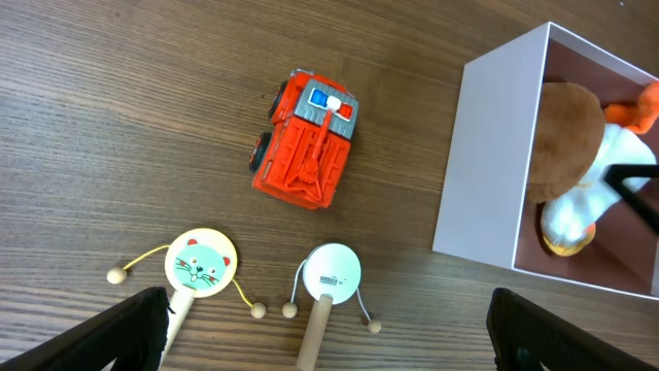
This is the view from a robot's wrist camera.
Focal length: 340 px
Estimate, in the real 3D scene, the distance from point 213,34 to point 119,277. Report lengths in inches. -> 7.5 inches
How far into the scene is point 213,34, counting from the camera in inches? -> 10.2 inches
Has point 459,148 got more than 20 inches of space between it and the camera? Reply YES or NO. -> NO
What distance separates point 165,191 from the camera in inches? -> 9.7 inches
